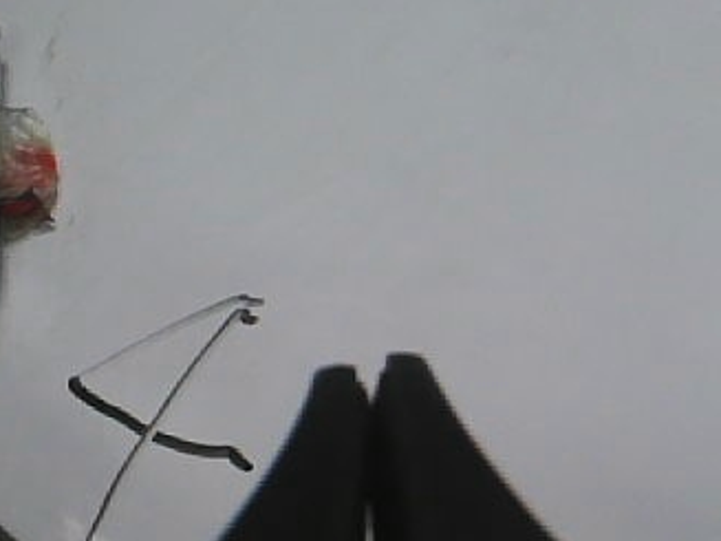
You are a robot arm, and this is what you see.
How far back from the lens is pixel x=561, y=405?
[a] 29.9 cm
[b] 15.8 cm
a
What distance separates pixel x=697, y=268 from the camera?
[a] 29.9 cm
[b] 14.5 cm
a
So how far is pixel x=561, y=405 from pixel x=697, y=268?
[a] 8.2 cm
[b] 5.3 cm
b
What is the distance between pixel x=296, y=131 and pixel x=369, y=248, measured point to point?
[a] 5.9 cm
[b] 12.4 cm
a
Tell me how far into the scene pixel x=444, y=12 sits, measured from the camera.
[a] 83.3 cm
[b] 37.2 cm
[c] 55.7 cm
b
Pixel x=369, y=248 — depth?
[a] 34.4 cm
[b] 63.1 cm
a
